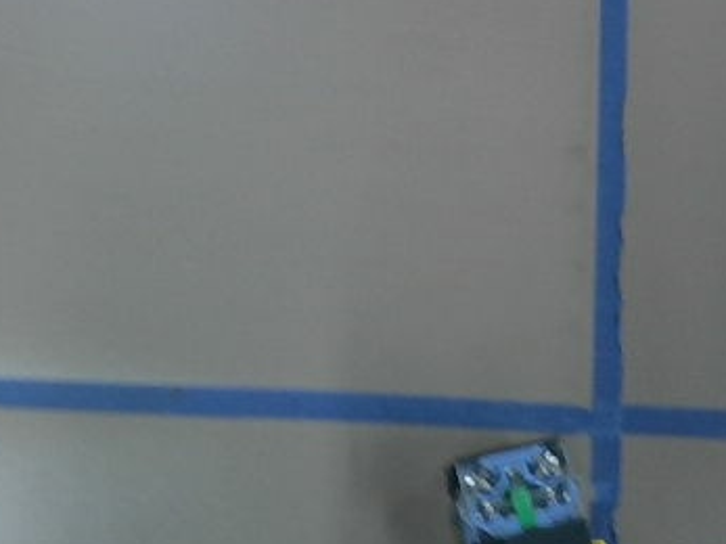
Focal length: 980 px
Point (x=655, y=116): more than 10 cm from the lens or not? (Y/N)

Y

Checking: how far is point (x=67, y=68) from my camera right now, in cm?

33.2 cm

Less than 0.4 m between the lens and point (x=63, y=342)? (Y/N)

Y

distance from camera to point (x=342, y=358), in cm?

31.6 cm

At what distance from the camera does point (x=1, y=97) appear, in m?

0.328 m

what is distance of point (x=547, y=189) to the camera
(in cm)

33.4 cm

